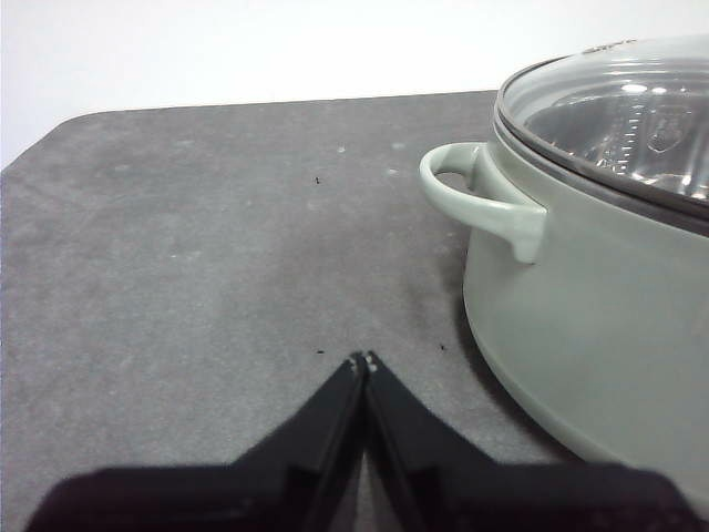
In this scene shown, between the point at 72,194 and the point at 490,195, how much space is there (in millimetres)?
440

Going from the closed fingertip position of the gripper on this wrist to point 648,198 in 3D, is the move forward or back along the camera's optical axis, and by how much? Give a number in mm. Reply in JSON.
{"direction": "forward", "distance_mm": 22}

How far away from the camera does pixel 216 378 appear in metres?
0.287

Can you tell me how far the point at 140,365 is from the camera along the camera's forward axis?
0.974ft

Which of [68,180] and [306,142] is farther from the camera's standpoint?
[306,142]

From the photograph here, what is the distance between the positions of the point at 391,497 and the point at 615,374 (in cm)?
13.1

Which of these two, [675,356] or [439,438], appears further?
[675,356]

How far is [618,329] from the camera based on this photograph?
6.96 inches

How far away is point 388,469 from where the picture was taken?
88mm

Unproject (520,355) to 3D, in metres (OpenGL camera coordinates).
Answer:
(0.070, -0.039, -0.224)

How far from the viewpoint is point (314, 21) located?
0.683m

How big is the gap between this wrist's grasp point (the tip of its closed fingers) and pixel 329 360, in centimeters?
16.6

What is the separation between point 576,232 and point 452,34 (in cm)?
62.1

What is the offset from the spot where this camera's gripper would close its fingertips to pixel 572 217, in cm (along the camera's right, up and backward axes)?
(7.4, 4.4, -4.5)

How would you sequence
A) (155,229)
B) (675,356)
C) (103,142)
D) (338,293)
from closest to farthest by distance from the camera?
(675,356) → (338,293) → (155,229) → (103,142)

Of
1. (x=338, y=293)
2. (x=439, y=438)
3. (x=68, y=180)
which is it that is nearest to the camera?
(x=439, y=438)

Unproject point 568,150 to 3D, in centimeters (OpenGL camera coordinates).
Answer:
(11.7, 6.7, -28.8)

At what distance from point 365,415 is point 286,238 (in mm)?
310

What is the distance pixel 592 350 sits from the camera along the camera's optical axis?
190mm

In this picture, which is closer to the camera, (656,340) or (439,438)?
(439,438)

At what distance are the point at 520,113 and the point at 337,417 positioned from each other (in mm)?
210

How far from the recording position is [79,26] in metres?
0.658

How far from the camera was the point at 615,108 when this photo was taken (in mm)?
298

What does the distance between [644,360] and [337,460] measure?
132mm

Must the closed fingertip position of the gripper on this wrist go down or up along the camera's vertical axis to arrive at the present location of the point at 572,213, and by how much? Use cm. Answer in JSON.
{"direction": "up", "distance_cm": 4.6}

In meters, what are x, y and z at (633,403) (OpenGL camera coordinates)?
(0.098, -0.050, -0.183)

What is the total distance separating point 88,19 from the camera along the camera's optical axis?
0.655m
